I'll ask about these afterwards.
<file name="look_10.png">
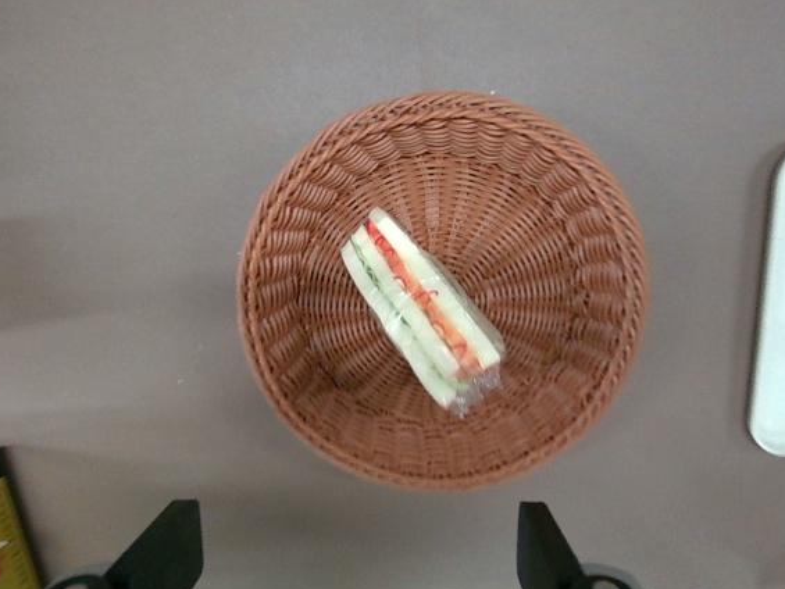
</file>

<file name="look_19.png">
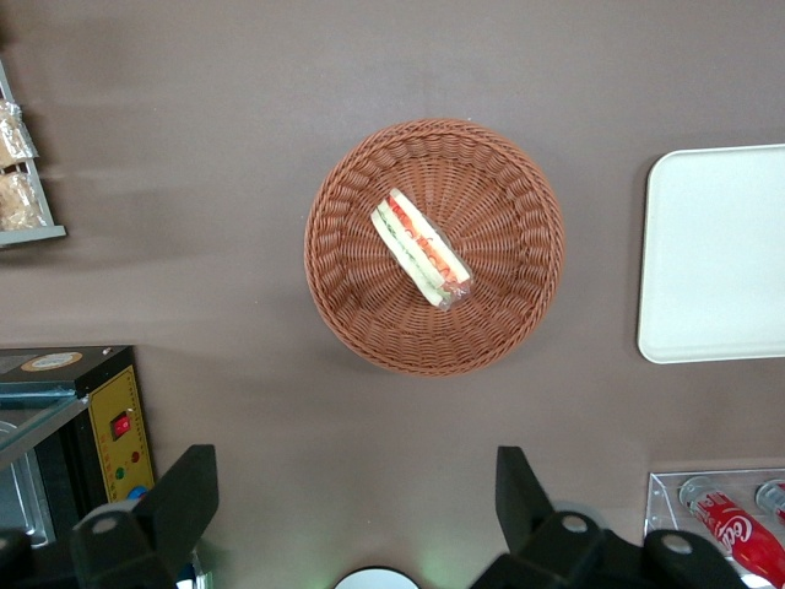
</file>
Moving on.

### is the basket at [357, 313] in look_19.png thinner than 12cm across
Nope

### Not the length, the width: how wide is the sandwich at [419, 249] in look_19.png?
5.1cm

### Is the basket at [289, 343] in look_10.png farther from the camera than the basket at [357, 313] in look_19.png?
Nope

